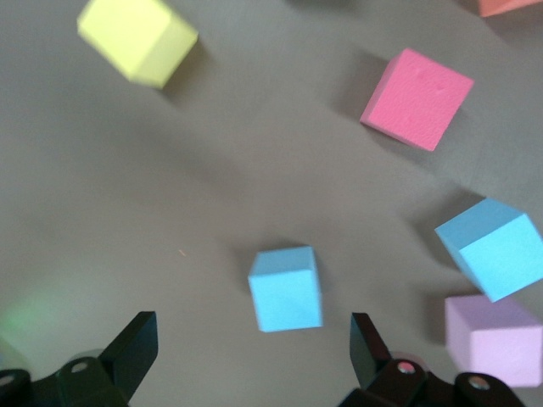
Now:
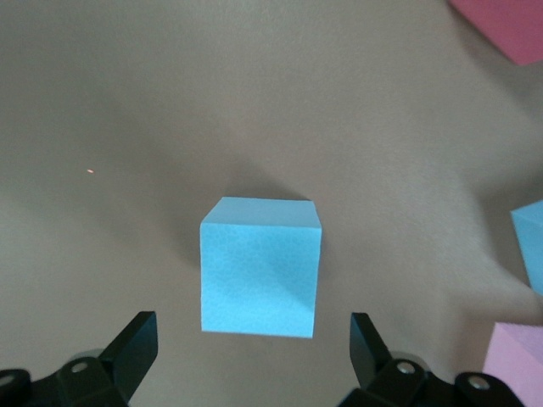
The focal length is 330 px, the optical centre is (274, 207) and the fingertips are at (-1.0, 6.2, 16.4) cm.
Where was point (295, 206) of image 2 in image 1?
[300, 252]
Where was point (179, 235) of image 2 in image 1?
[236, 277]
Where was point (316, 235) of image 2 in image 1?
[308, 273]
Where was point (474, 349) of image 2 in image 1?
[437, 317]
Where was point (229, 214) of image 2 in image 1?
[263, 267]
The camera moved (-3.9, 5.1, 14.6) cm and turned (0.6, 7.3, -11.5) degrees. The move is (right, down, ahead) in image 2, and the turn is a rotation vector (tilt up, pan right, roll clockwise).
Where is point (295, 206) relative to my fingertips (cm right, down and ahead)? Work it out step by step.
Same point in image 1: (300, 252)
Lens distortion: small
Corrected for the turn = (300, 252) rotated by (-0.6, -7.3, 11.5) degrees = (248, 256)
Parallax in y = 256 - 206 = 50 px
Pixels from centre = 256 - 207 = 49 px
Depth = (focal length * move down - pixels from centre * move ahead) / parallax = (330 * 5.1 - 49 * 14.6) / 50 = (1683 - 715.4) / 50 = 967.6 / 50 = 19.4 cm
Right of the camera = (x - centre x) * depth / focal length = (295 - 274) * 19.4 / 330 = 1.2 cm
Down from the camera = (y - centre y) * depth / focal length = (206 - 207) * 19.4 / 330 = -0.1 cm
From the fingertips = (right, down, depth) - fingertips = (1.2, -0.1, 19.4) - (-1.0, 6.2, 16.4) = (2.2, -6.3, 3.0) cm
Between the fingers? no
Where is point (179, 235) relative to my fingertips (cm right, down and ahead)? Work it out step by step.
Same point in image 1: (236, 277)
Lens distortion: small
Corrected for the turn = (236, 277) rotated by (-0.6, -7.3, 11.5) degrees = (179, 269)
Parallax in y = 269 - 235 = 34 px
Pixels from centre = 269 - 207 = 62 px
Depth = (focal length * move down - pixels from centre * move ahead) / parallax = (330 * 5.1 - 62 * 14.6) / 34 = (1683 - 905.2) / 34 = 777.8 / 34 = 22.9 cm
Right of the camera = (x - centre x) * depth / focal length = (179 - 274) * 22.9 / 330 = -6.6 cm
Down from the camera = (y - centre y) * depth / focal length = (235 - 207) * 22.9 / 330 = 1.9 cm
From the fingertips = (right, down, depth) - fingertips = (-6.6, 1.9, 22.9) - (-1.0, 6.2, 16.4) = (-5.6, -4.3, 6.5) cm
Between the fingers? no
